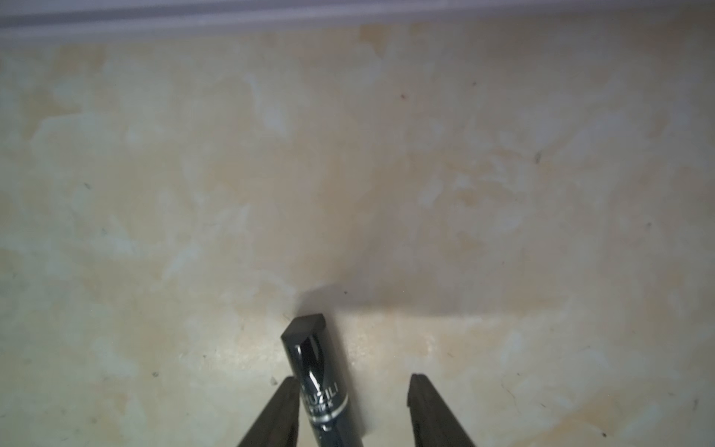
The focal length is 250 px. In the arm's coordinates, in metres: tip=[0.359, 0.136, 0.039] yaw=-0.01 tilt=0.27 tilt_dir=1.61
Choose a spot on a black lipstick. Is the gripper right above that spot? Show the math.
Black lipstick: pixel (321, 381)
Going straight down, the gripper lands at: (356, 341)
Error right in the picture ≈ -0.014 m
Error up in the picture ≈ -0.008 m
Picture right, in the arm's axes = (cos(yaw), sin(yaw)) = (cos(-0.01), sin(-0.01)) = (1.000, -0.010)
Picture up, in the arm's axes = (-sin(yaw), cos(yaw)) = (0.010, 1.000)
Move = error right * picture right + error up * picture up = -0.014 * (1.000, -0.010) + (-0.008) * (0.010, 1.000) = (-0.014, -0.008) m
Goal = tip + move = (0.359, 0.136) + (-0.014, -0.008) = (0.345, 0.128) m
Distance to move = sqrt((-0.014)^2 + (-0.008)^2) = 0.016 m
Lined up (within 0.02 m)? 0.016 < 0.02, so yes
